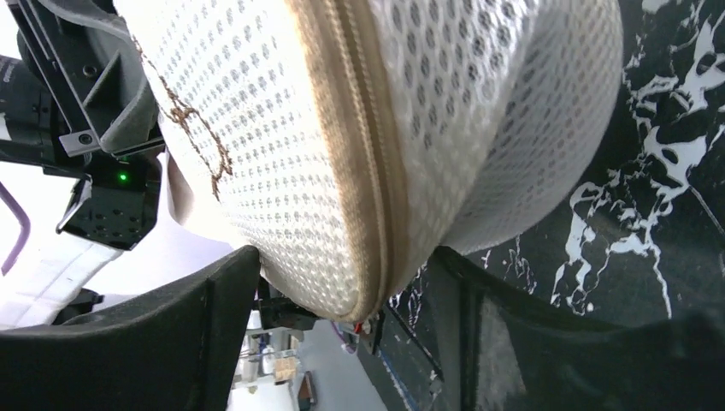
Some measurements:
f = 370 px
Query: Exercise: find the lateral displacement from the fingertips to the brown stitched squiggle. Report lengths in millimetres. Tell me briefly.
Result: Something like 48mm left.
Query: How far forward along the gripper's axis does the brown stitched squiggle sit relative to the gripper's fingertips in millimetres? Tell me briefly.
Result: The brown stitched squiggle: 16mm.
